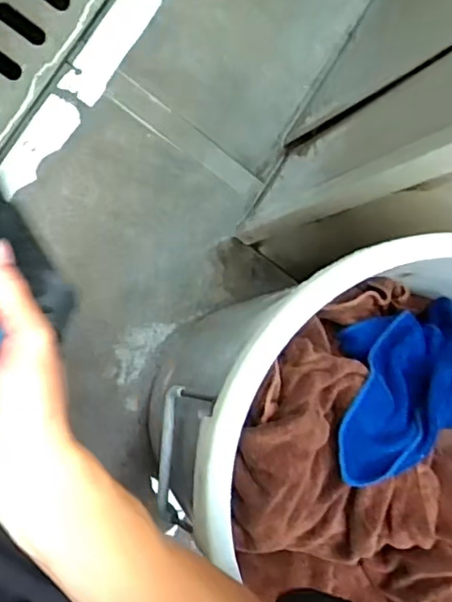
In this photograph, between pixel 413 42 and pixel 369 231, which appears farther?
pixel 413 42

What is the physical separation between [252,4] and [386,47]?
199mm

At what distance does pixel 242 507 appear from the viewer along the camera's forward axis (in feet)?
1.533

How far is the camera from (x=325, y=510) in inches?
20.07

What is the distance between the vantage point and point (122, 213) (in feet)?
2.695

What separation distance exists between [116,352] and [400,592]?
1.478 ft

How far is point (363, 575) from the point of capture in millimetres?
569

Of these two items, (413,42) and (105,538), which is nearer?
(105,538)

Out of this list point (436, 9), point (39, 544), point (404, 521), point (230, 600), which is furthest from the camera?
point (436, 9)

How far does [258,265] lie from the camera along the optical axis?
89.9 centimetres

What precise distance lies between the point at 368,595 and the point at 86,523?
37.4 centimetres

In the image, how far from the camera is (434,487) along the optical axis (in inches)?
21.35

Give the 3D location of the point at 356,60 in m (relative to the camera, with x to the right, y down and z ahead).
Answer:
(0.183, -0.348, 0.927)

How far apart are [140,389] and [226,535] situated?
41.1cm

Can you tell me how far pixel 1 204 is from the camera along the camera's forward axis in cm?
38.3

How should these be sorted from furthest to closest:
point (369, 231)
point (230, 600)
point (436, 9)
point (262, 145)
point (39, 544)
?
point (262, 145) → point (436, 9) → point (369, 231) → point (230, 600) → point (39, 544)

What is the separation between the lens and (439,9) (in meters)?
0.776

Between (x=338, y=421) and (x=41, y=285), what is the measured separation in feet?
0.931

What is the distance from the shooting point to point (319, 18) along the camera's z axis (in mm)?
939

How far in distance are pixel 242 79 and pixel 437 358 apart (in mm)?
537

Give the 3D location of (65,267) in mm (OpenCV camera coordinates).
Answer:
(-226, -45, 796)

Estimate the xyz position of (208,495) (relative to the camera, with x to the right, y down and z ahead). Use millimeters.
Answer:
(-14, 144, 426)

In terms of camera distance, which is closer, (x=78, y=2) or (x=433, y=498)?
(x=433, y=498)
